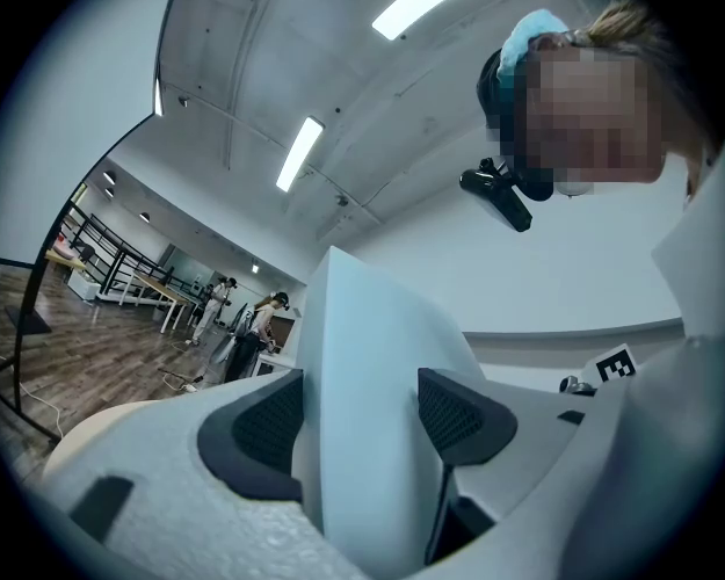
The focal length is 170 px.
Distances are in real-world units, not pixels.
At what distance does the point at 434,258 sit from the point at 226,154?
396.8cm

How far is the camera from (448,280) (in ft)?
4.076

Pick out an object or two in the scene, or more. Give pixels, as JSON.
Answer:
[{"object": "folder", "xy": [363, 327]}]

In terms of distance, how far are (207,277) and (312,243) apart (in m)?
4.428

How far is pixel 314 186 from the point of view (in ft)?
7.867

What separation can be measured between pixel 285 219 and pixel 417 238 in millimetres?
2854

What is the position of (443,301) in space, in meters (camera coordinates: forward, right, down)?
(1.193, 0.580, 0.081)

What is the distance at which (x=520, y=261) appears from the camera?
86.0cm

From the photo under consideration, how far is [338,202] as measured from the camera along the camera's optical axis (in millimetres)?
2169

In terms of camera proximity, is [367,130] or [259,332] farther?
[259,332]

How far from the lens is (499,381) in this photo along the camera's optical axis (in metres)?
0.791

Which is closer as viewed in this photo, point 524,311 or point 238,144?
point 524,311

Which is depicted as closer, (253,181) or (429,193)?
(429,193)

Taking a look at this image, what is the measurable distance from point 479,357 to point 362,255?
78.98 inches

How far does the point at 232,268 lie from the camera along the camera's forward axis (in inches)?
206.17

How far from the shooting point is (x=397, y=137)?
1557 mm

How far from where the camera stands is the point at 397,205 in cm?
224.1

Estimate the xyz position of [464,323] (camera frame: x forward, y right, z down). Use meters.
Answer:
(1.003, 0.636, 0.210)
